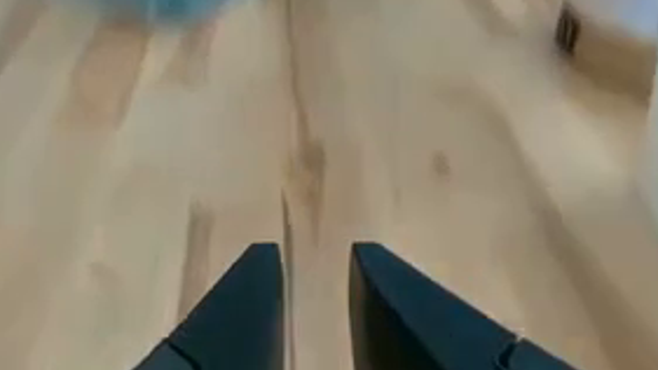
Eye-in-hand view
sensor-to-point (x=3, y=340) distance: 10.9 in
point (x=181, y=183) range from camera: 14.7 in
viewer distance to point (x=111, y=73): 18.5 in
